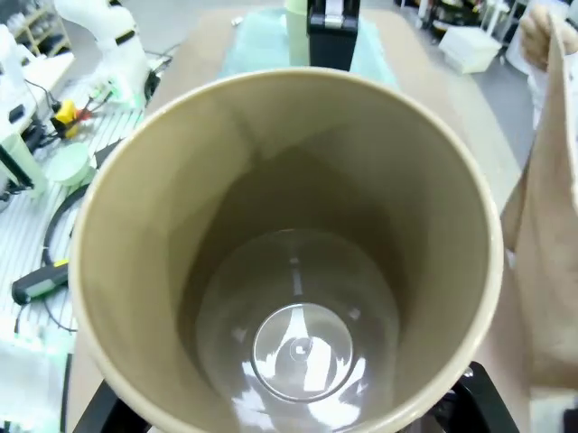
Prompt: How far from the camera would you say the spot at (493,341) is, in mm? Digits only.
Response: 342

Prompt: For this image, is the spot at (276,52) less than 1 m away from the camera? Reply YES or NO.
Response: YES

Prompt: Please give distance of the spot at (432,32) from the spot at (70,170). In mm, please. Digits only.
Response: 3055

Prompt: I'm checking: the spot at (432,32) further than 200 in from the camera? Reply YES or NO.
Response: NO

